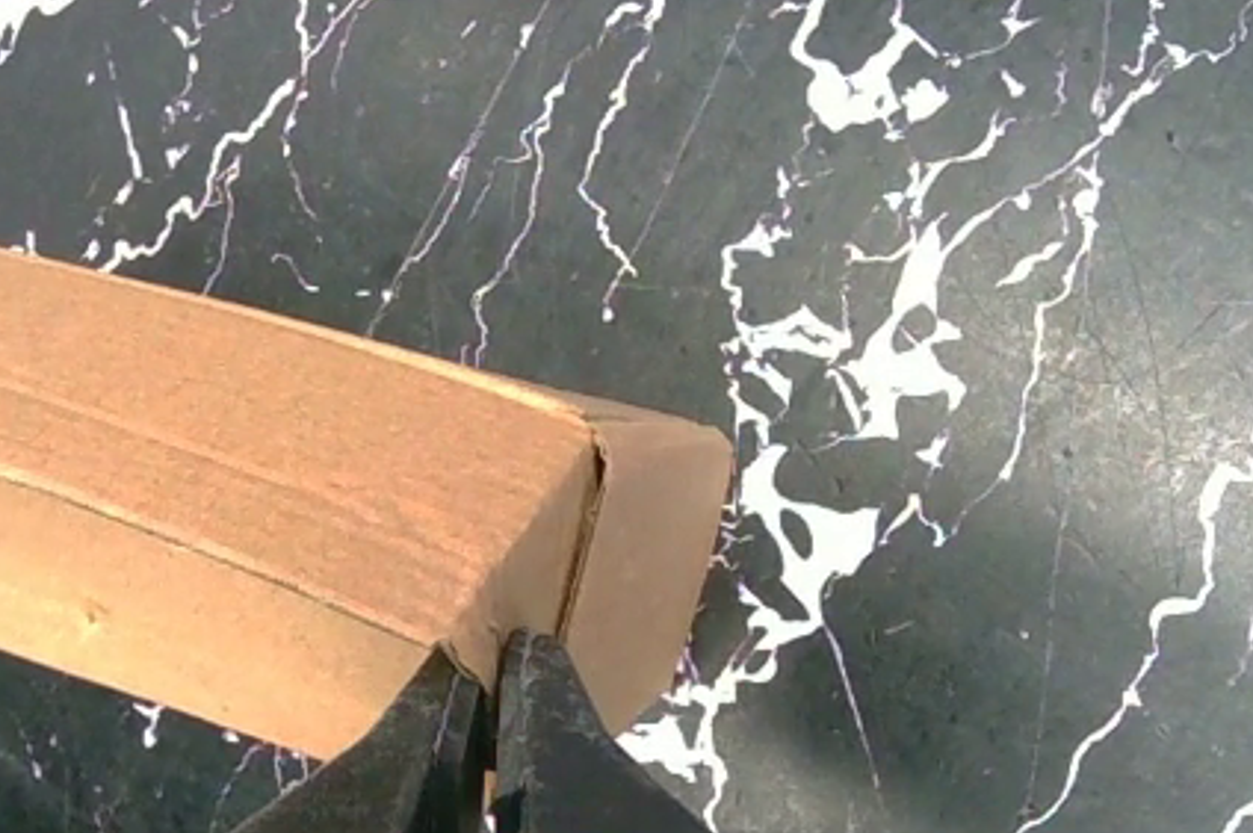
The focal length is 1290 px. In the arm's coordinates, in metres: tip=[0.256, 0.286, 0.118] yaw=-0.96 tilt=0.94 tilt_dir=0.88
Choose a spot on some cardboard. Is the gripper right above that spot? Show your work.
Cardboard: pixel (211, 500)
Where the gripper would land: (679, 617)
Gap right in the image ≈ -0.030 m
Gap up in the image ≈ 0.018 m
Image right, in the arm's axes = (cos(yaw), sin(yaw)) = (cos(-0.96), sin(-0.96)) = (0.574, -0.819)
Image up, in the arm's axes = (-sin(yaw), cos(yaw)) = (0.819, 0.574)
Move = gap right × image right + gap up × image up = -0.030 × (0.574, -0.819) + 0.018 × (0.819, 0.574) = (-0.002, 0.035) m
New position = tip + move = (0.256, 0.286) + (-0.002, 0.035) = (0.254, 0.321) m
Distance to move = √((-0.002)² + 0.035²) = 0.035 m
Lined up (within 0.02 m)? 0.035 ≥ 0.02, so no
